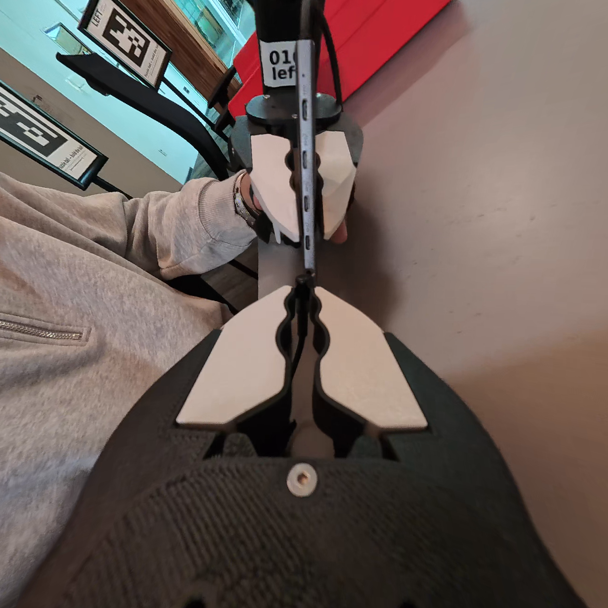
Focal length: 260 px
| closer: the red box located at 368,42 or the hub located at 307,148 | The hub. |
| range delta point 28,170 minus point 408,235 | 2301 millimetres. |
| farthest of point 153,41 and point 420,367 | Point 153,41. |
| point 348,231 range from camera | 246 millimetres. |
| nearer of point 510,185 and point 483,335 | Point 483,335. |
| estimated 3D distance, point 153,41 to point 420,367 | 1872 millimetres. |
